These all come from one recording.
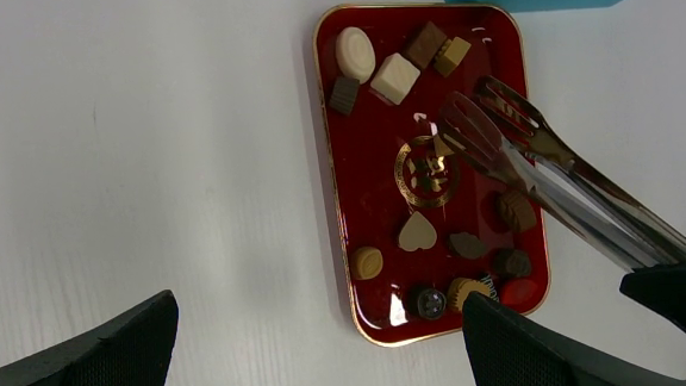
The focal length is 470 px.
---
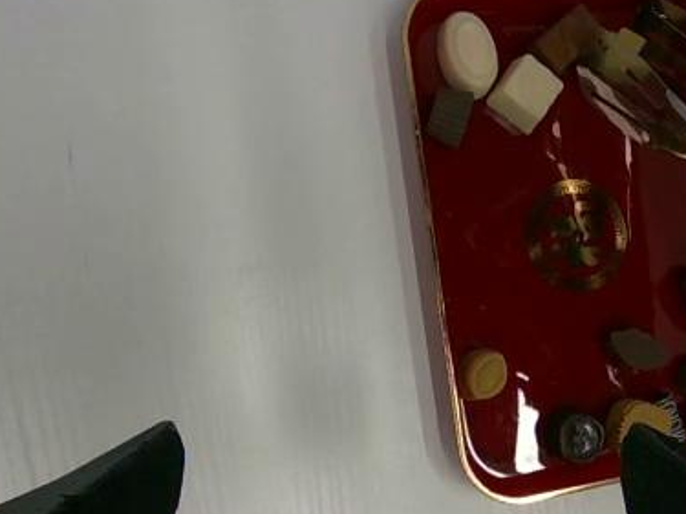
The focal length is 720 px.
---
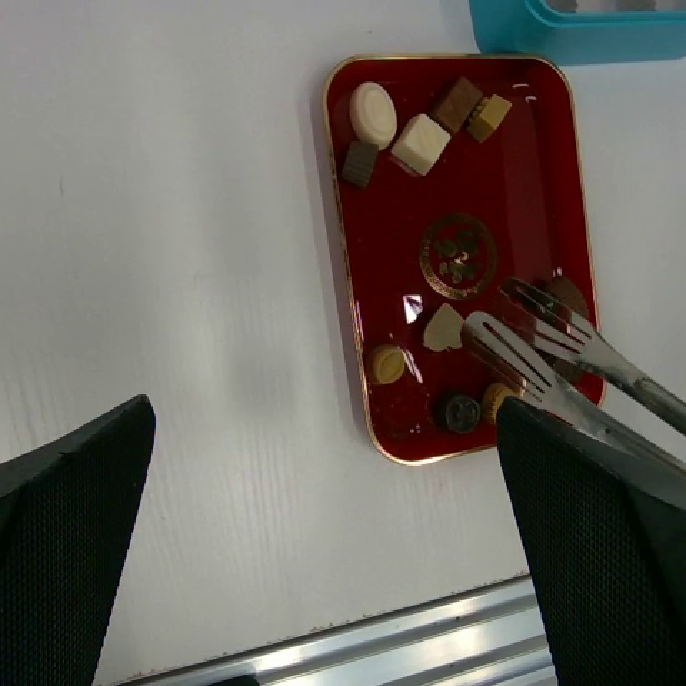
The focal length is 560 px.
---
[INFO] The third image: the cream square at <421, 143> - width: 3 cm
